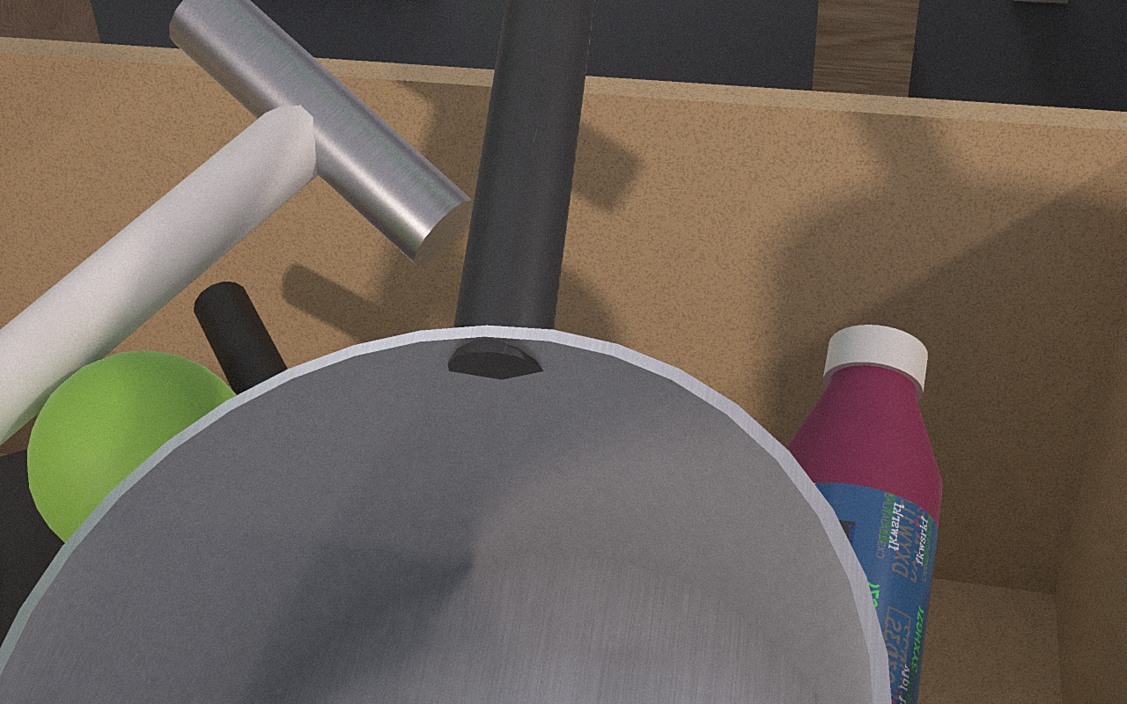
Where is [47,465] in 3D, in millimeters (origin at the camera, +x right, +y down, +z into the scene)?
(-141, 31, 382)

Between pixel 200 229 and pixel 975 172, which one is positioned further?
pixel 975 172

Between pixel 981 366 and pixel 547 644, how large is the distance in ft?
0.835

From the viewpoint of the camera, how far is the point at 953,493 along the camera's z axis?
0.572 meters

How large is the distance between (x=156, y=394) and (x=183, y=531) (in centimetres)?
8.6

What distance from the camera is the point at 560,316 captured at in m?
0.564

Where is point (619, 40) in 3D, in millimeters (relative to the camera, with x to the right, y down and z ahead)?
(106, -592, 2663)

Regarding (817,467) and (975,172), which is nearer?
(817,467)

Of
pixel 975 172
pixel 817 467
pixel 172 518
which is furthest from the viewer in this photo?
pixel 975 172

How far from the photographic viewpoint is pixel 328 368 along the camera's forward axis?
29.9 centimetres

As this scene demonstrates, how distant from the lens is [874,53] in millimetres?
2103

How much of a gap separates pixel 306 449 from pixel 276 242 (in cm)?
27.5

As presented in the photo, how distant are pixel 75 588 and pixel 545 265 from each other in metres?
0.119

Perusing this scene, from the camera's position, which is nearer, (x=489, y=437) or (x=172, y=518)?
(x=172, y=518)

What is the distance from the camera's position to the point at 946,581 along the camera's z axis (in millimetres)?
600

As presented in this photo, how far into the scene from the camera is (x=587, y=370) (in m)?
0.293

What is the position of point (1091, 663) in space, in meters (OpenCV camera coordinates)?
(0.187, 0.110, 0.496)

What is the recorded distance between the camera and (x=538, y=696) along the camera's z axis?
0.342 metres

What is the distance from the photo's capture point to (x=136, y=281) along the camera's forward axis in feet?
1.340

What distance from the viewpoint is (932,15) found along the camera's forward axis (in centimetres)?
270.6

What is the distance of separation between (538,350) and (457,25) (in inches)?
100.31

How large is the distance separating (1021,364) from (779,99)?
0.139m

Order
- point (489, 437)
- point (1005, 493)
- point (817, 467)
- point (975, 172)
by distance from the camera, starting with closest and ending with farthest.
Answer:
point (489, 437), point (817, 467), point (975, 172), point (1005, 493)
